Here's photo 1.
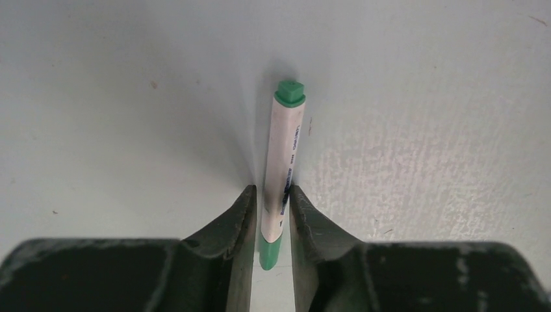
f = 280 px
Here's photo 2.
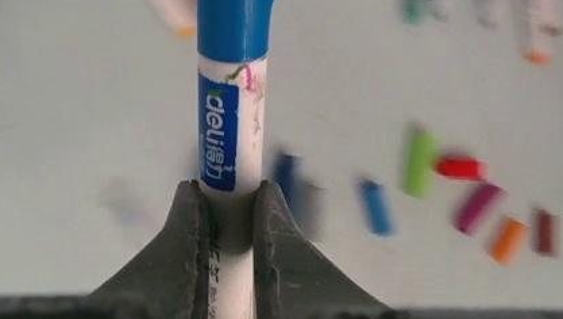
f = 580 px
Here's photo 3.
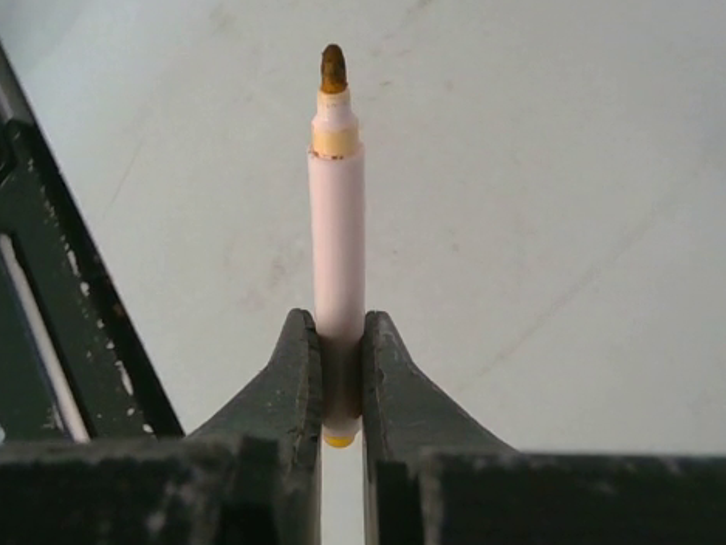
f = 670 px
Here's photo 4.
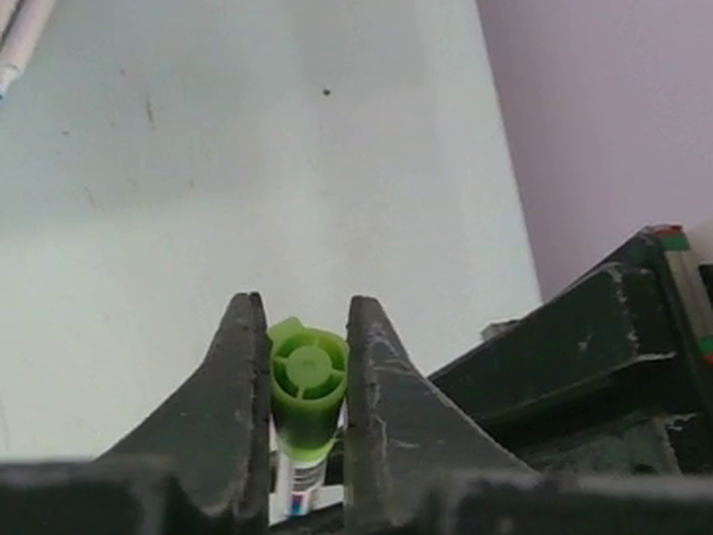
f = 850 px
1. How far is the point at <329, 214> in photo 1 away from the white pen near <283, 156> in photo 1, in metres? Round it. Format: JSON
{"answer_m": 0.06}
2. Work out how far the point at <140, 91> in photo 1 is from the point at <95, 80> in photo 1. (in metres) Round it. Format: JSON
{"answer_m": 0.02}
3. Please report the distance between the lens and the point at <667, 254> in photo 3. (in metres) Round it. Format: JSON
{"answer_m": 0.28}
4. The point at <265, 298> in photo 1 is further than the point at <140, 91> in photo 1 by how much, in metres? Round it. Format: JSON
{"answer_m": 0.11}
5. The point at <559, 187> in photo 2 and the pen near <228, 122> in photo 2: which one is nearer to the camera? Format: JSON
{"answer": "pen near <228, 122> in photo 2"}
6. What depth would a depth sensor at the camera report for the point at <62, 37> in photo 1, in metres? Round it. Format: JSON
{"answer_m": 0.11}
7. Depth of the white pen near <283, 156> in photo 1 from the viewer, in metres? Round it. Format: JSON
{"answer_m": 0.13}
